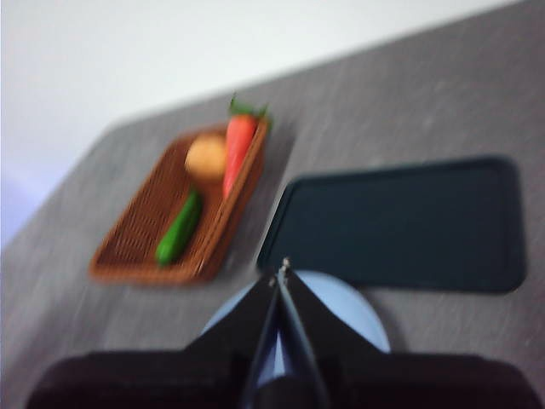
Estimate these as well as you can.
Operator: Tell me how far into the scene point (116, 120) sits, measured from the camera. A rough figure will do.
Robot: roughly 99 centimeters
Operator: Estimate depth: the flat dark tray at pixel (400, 223). A rough figure will do.
Robot: roughly 40 centimeters
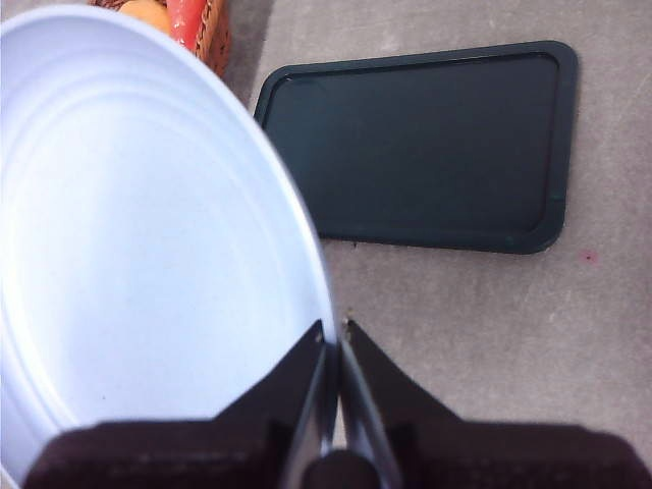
Operator: Tell me how far into the scene the blue plate at pixel (132, 233) sits, measured from the camera. A rough figure will do.
Robot: roughly 17 centimeters
Operator: Estimate depth: point (308, 112). A rough figure will do.
Robot: roughly 42 centimeters
